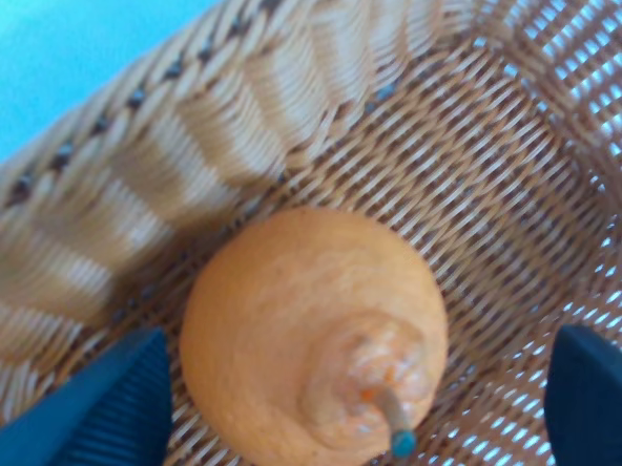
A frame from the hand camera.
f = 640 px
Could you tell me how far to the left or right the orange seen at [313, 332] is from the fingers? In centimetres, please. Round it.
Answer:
1 centimetre left
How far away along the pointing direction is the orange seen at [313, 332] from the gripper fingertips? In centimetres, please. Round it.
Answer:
approximately 4 centimetres
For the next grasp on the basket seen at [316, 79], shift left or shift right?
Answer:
left
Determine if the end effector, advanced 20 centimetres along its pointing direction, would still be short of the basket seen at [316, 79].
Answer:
nope
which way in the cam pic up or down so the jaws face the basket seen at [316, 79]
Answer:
up
